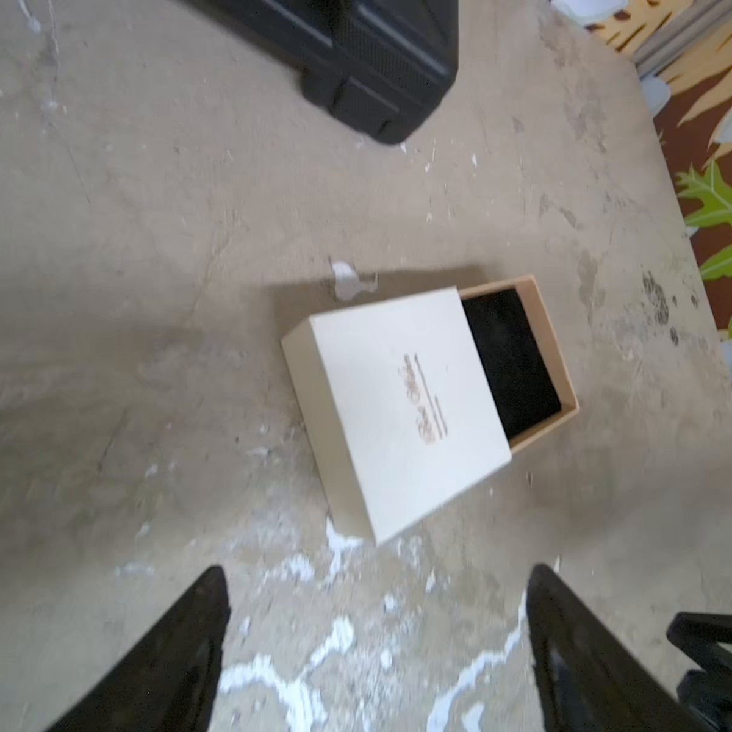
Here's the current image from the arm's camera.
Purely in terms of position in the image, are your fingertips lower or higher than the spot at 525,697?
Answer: The fingertips are higher in the image.
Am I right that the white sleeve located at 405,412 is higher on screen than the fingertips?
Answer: Yes.
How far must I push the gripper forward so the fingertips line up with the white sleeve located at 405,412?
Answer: 9.3 cm along the approach axis.
